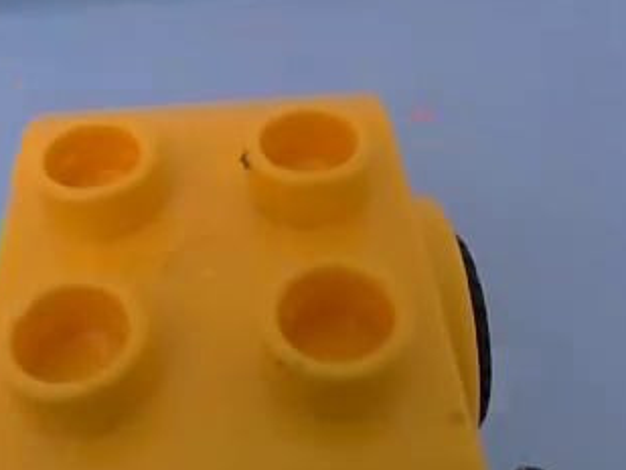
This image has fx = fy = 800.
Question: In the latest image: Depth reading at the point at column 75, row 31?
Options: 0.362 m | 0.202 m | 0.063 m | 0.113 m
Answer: 0.202 m

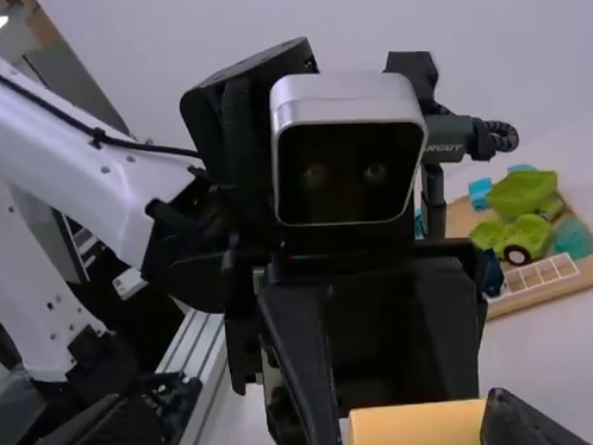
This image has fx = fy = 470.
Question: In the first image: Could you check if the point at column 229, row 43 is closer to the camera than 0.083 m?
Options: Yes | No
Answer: No

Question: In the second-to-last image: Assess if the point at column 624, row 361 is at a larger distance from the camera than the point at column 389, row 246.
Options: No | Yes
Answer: Yes

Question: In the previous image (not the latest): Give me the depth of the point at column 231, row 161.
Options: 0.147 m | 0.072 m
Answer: 0.072 m

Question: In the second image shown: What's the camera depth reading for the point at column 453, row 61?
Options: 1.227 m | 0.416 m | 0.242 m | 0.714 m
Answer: 0.714 m

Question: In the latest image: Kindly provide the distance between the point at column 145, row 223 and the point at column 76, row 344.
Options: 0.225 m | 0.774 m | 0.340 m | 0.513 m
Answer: 0.225 m

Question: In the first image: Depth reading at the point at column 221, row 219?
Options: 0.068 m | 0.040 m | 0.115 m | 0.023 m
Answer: 0.068 m

